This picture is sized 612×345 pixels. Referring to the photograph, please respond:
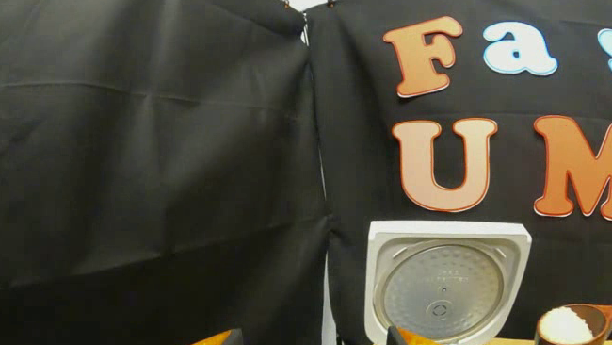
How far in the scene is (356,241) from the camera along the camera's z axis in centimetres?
103.8

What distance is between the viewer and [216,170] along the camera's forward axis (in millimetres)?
718

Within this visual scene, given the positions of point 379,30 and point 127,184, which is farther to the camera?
point 379,30

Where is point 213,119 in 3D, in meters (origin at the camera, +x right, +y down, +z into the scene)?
(-0.235, -0.159, 0.735)

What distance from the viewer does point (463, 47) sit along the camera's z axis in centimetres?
81.2

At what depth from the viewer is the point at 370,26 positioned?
1035 millimetres

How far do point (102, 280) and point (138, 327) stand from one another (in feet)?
0.52

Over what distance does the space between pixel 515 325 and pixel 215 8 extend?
1.41 meters

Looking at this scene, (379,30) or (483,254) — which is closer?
(483,254)

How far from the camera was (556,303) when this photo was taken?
56.2 centimetres

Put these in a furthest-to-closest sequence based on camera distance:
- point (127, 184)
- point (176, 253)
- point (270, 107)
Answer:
point (270, 107) > point (176, 253) > point (127, 184)

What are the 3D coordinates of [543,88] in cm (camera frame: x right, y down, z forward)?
(68.4, -31.2, 64.8)

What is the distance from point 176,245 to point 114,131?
310 mm

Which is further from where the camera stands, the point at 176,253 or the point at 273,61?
the point at 273,61

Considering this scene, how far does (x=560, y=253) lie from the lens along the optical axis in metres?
0.58

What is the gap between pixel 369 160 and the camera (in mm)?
1022

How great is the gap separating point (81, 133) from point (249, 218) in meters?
0.50

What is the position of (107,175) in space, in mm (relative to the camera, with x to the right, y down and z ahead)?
(-379, -6, 488)

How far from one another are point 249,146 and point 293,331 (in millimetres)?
761

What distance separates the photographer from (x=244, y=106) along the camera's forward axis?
0.84 meters

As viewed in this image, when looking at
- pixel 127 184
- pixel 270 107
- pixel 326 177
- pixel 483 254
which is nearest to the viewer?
pixel 483 254

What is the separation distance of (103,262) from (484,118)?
1.03m

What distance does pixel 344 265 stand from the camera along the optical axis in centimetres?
106.1
